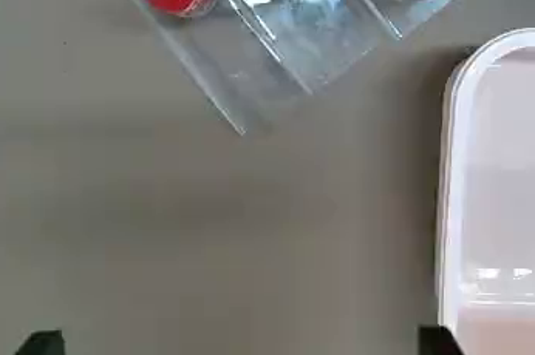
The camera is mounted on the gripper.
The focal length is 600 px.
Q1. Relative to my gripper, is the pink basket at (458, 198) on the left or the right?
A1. right

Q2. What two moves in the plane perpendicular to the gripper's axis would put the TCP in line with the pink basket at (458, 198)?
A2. right: 15.1cm, down: 4.4cm

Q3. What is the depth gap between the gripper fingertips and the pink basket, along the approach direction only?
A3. 32.4cm

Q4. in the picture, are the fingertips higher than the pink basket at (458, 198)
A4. no

